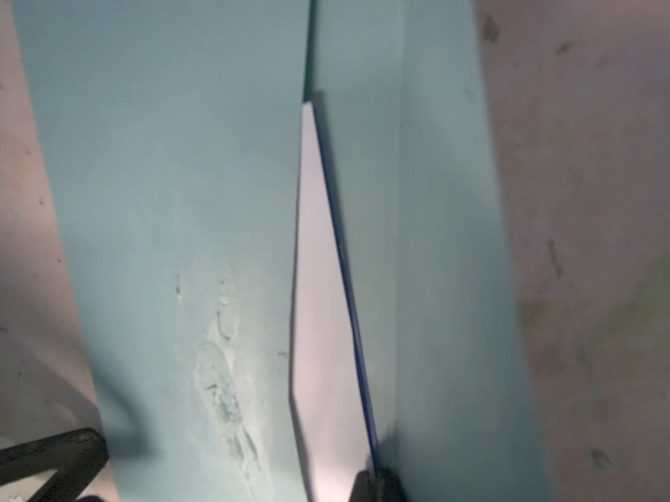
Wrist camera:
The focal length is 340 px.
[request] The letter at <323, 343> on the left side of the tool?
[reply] Yes
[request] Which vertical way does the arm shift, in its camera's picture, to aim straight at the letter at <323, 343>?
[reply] Up
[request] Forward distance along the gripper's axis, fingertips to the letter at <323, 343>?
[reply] 1.3 cm
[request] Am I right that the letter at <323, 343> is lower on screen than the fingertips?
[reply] No
